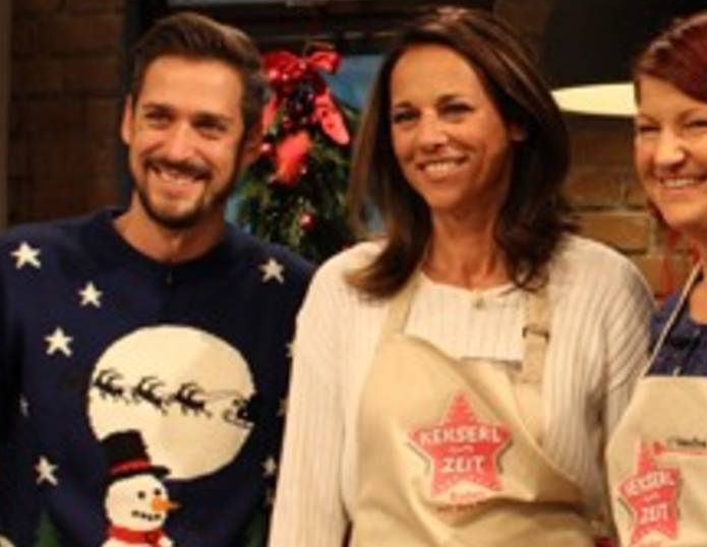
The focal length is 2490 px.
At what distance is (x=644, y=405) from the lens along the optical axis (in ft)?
8.64

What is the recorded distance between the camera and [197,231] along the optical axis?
3151 mm

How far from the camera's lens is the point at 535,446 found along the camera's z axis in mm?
2754

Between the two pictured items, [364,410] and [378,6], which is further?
[378,6]

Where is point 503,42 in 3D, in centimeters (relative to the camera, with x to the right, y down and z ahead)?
(17, -27, 285)

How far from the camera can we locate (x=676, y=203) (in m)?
2.63

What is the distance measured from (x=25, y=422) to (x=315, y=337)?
1.41 feet

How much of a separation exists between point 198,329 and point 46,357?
0.19m

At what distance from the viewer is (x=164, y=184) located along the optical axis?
3110 millimetres

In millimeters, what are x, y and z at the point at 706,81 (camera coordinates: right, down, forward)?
(372, -202, 2610)

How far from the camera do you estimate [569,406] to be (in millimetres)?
2788

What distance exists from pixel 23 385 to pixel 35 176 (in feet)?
7.95

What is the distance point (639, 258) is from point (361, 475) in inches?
88.7

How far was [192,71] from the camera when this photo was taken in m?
3.14

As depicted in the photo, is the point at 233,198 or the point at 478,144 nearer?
the point at 478,144

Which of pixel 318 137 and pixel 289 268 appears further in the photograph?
pixel 318 137

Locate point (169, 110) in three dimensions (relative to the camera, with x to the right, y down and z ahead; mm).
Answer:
(-229, -203, 3122)

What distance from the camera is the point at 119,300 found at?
3141mm

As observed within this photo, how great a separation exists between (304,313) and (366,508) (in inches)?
10.6

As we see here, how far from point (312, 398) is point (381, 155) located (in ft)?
0.97

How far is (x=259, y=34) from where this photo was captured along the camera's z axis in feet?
18.2
